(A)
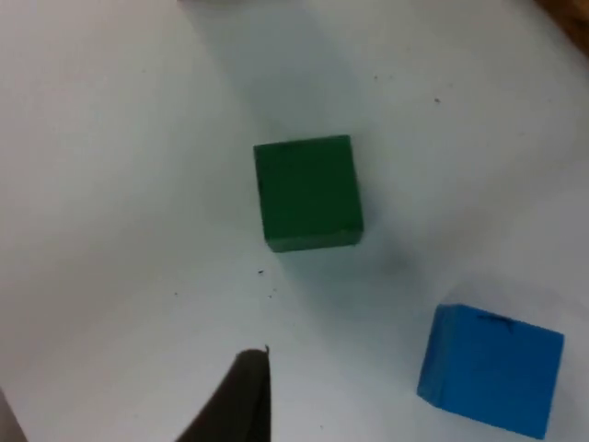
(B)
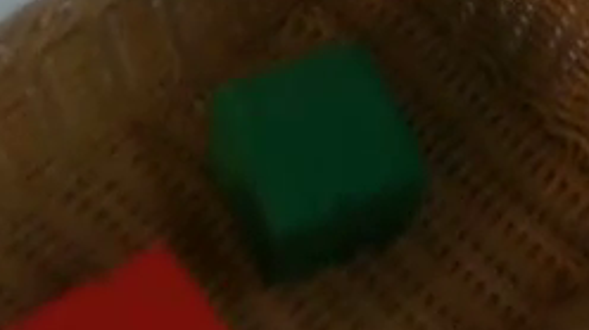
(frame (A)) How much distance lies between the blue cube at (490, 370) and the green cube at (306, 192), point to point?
about 11.8 cm
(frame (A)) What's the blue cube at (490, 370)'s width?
about 6.4 cm
